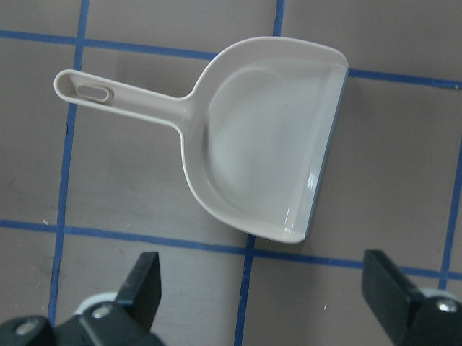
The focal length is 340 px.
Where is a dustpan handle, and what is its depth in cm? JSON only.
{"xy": [77, 86], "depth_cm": 34.3}
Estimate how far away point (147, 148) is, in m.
0.417
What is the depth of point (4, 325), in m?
0.090
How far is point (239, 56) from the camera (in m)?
0.395
